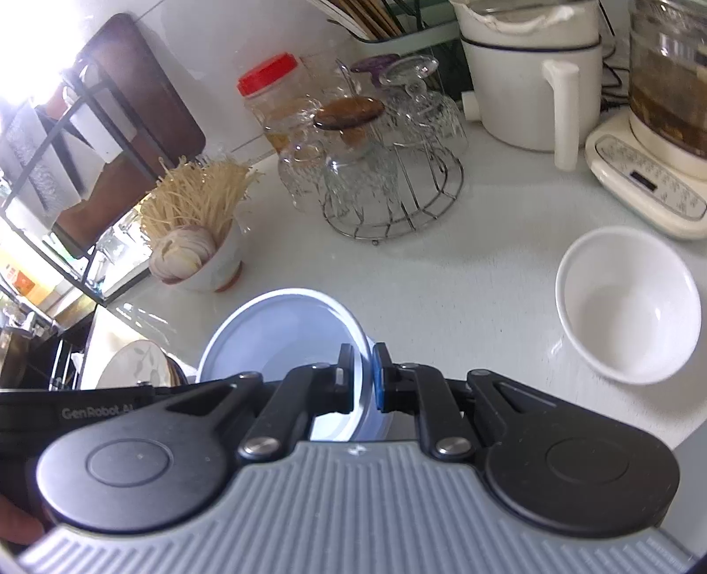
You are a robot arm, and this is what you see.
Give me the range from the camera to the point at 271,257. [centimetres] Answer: roughly 38.3 cm
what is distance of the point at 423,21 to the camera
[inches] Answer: roughly 13.5 in
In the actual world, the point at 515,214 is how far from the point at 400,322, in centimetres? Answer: roughly 15.5 cm
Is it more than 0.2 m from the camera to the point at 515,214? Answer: yes
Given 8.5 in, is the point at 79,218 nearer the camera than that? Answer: no
